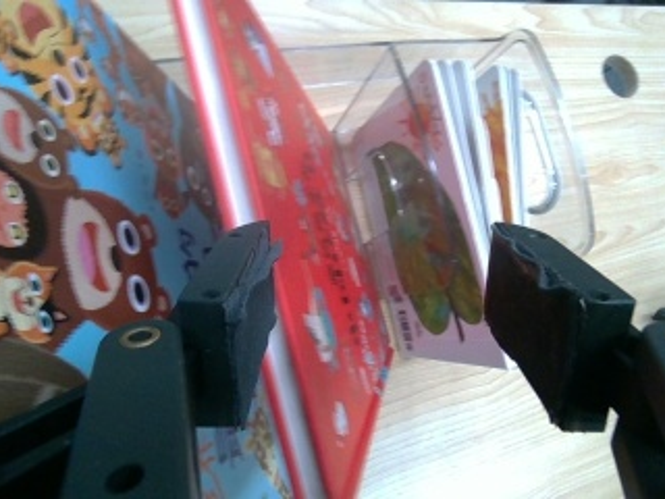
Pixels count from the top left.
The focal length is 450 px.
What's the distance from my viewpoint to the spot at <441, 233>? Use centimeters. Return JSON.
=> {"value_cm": 26.2}
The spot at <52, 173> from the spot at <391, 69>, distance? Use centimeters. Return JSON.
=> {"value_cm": 20.3}
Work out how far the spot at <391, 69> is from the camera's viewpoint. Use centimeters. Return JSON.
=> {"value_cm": 27.1}
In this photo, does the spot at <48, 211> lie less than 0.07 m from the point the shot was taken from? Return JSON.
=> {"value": false}
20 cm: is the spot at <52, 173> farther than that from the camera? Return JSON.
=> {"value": false}
